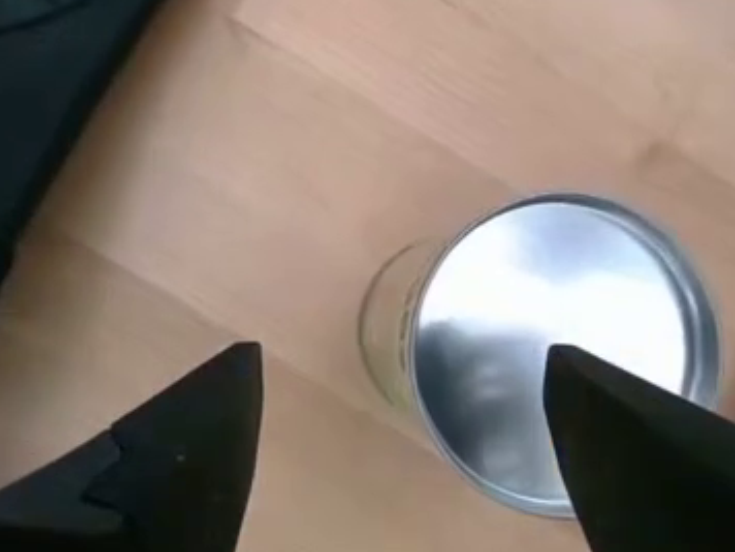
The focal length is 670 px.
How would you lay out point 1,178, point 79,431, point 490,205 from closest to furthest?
point 1,178 < point 79,431 < point 490,205

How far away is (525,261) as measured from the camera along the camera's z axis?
5.93 inches

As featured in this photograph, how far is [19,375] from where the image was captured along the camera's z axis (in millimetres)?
216

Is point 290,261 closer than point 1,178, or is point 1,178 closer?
point 1,178

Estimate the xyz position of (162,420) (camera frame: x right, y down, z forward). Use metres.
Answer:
(-0.022, 0.015, 0.072)

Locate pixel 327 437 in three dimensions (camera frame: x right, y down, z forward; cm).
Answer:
(-1.4, 5.4, 22.9)

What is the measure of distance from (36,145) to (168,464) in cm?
15.1

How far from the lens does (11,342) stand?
0.217m

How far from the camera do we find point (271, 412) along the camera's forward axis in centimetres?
22.7

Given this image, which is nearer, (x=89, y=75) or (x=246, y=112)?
(x=89, y=75)

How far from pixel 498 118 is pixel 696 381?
4.77 inches

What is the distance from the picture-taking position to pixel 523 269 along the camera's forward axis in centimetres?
15.1

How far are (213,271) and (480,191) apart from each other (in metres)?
0.098

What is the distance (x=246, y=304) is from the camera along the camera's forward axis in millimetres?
227

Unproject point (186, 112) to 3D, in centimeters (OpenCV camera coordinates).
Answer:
(-6.2, -5.6, 22.7)

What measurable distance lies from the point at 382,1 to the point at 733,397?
19.2cm

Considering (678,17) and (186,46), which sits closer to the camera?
(186,46)

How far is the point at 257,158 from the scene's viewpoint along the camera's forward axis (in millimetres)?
230

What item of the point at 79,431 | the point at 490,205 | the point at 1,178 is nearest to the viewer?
the point at 1,178

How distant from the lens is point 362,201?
23.4 centimetres

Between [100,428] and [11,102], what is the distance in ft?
0.348

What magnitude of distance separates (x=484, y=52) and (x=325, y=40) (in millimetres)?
58

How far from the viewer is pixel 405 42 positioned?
0.782 ft
